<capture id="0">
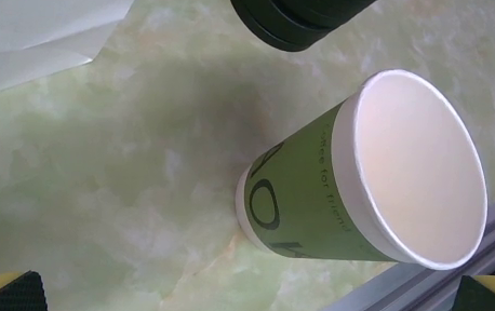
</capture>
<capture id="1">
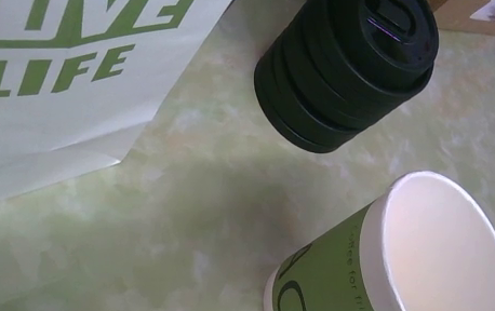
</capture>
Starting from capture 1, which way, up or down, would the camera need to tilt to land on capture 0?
Down.

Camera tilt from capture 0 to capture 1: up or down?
Up.

